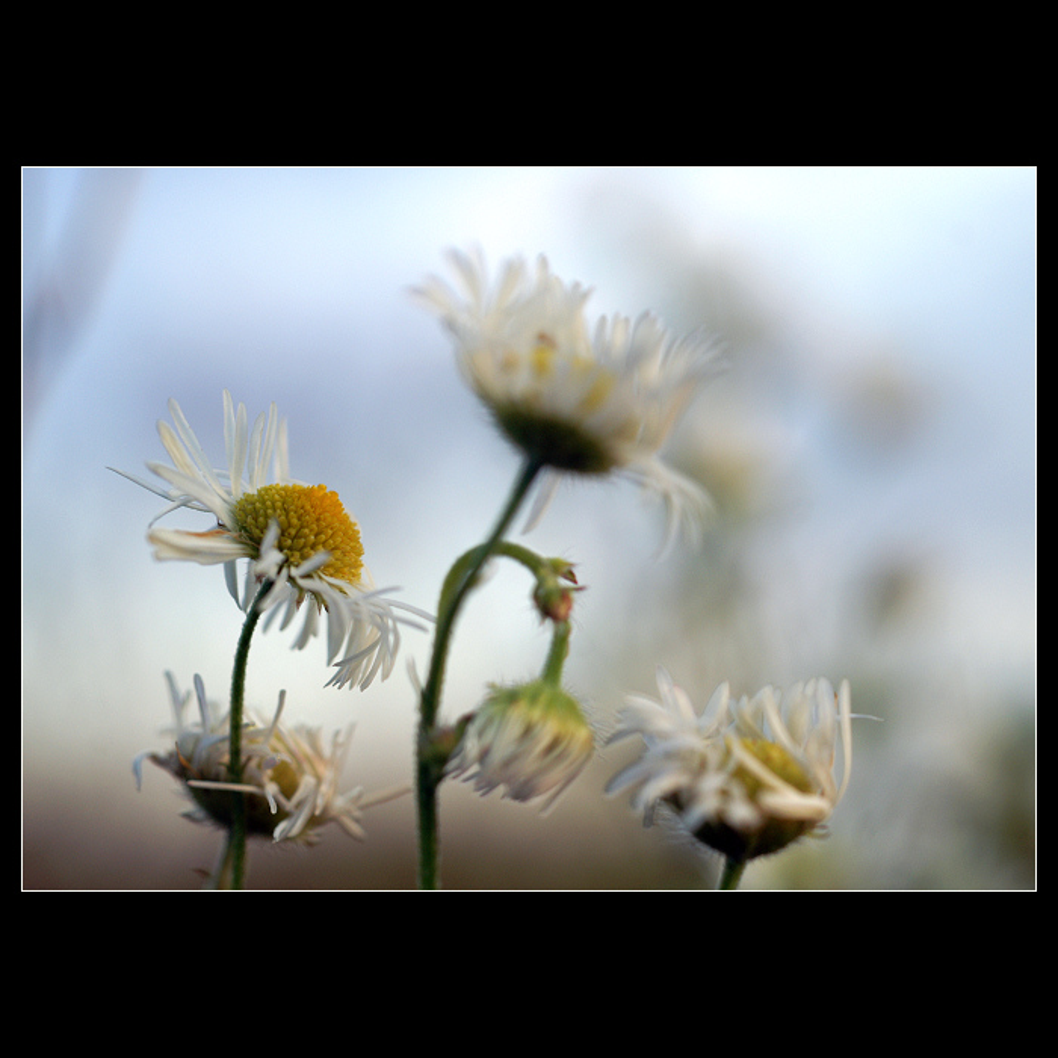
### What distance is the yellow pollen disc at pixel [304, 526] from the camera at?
8.3 cm.

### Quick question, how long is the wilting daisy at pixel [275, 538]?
1.9 cm.

